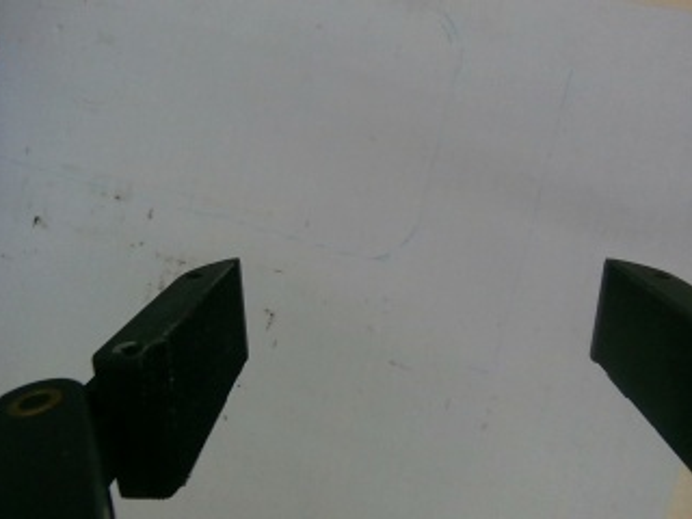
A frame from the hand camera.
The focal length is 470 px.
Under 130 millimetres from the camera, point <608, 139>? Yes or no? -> No.
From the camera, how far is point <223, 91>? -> ~35.1 centimetres.
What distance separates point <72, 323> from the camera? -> ~37.8 centimetres.
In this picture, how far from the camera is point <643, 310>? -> ~8.1 centimetres.
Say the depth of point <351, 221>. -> ~32.3 centimetres.
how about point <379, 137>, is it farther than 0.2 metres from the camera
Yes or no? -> Yes.
